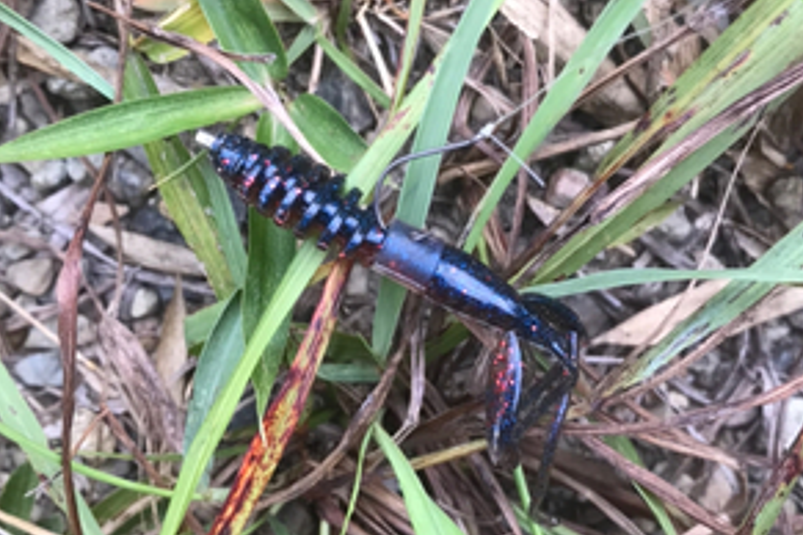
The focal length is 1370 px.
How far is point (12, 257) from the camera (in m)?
0.301
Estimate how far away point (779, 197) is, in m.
0.296
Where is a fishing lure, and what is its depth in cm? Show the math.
Location: (426, 277)
Endpoints: (202, 130), (569, 401)
Size in pixels = sqrt((569 - 202)**2 + (401 - 130)**2) = 456 px
Real size ~ 8.5 cm
Depth = focal length * real size / size in pixels = 1370 * 8.5 / 456 = 25.5 cm
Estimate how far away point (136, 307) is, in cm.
30.0
